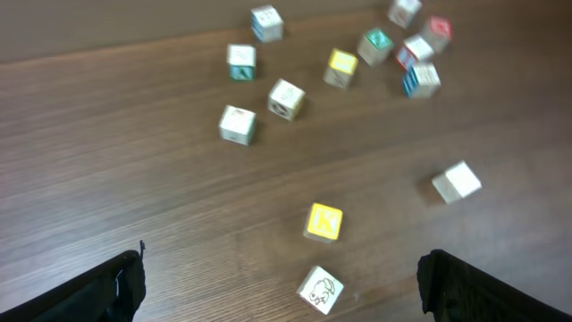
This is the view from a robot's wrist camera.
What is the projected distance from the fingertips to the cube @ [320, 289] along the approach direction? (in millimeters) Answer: 110 millimeters.
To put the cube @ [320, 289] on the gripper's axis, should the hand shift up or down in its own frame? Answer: Down.
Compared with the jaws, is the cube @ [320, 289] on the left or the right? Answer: Right.
